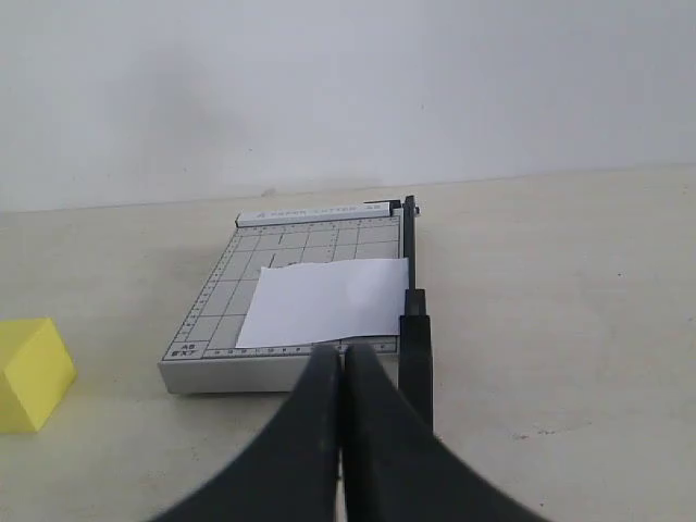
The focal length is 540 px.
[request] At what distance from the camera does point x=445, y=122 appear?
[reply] 25.5 inches
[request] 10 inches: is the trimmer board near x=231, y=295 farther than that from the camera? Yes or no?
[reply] yes
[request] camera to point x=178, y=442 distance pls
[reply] 14.7 inches
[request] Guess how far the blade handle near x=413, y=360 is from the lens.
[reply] 12.4 inches
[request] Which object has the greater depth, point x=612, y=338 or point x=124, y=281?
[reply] point x=124, y=281
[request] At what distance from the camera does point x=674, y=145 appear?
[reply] 24.7 inches
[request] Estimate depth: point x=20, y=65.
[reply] 26.8 inches
